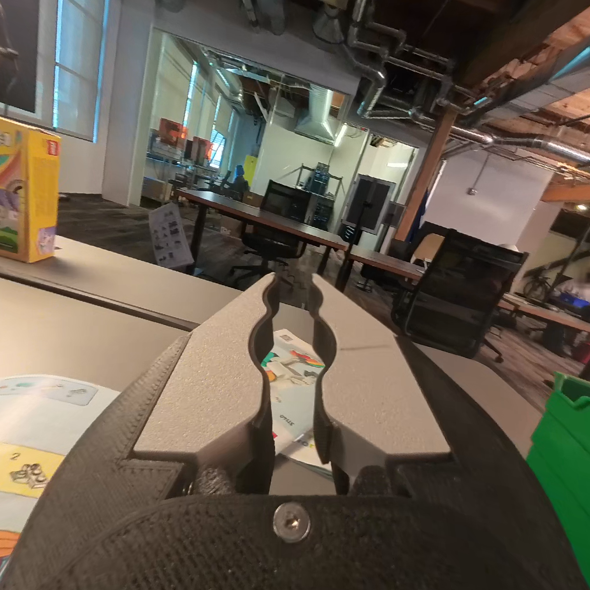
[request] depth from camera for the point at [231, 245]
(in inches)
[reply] 175.5 inches
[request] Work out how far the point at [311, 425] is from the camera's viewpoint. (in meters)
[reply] 0.233 meters
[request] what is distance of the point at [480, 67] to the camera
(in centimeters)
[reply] 375.0 centimeters
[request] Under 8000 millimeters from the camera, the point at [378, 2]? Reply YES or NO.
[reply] YES
